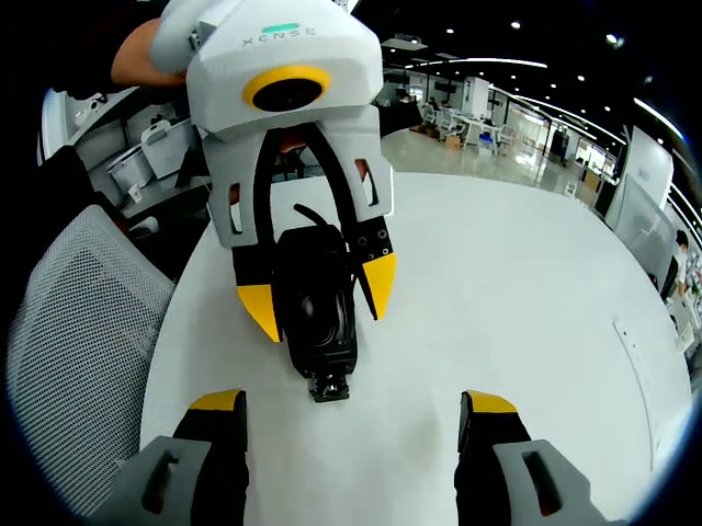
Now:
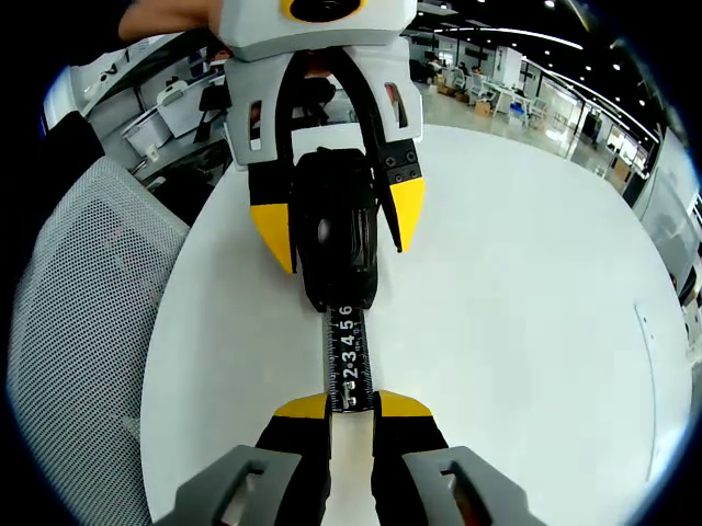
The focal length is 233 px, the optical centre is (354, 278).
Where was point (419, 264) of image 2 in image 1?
[397, 317]
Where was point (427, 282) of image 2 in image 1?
[404, 336]
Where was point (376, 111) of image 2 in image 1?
[347, 188]
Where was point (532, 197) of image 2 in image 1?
[503, 236]
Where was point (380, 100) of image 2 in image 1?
[350, 177]
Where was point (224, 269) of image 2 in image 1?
[211, 328]
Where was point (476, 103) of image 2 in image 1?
[446, 138]
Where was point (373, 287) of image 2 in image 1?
[353, 348]
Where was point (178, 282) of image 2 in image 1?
[167, 338]
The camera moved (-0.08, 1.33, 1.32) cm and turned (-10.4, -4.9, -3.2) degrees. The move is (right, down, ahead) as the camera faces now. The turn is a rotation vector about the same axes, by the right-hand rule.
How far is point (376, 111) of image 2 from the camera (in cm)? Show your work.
Same point in image 1: (347, 188)
Lens distortion: too large to triangulate
Estimated depth ≈ 9.5 cm
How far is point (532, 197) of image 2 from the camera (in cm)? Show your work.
Same point in image 1: (503, 236)
Lens distortion: too large to triangulate
Estimated depth ≈ 23.1 cm
